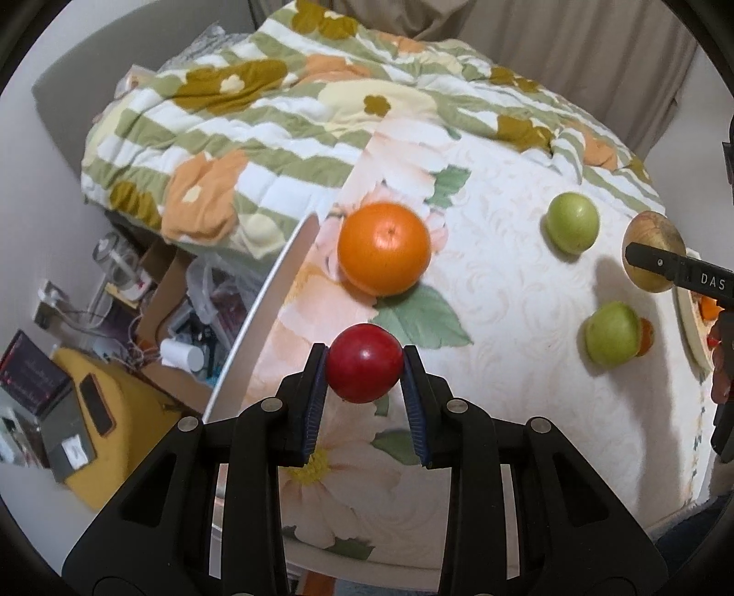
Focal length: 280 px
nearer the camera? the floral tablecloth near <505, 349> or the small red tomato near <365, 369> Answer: small red tomato
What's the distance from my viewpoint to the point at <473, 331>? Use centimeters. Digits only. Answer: 18.2
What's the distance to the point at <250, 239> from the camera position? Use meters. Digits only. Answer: 0.484
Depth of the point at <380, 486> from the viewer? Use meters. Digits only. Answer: 0.136
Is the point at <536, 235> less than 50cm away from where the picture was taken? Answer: Yep.
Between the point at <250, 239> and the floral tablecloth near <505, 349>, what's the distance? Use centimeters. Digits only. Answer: 45.2
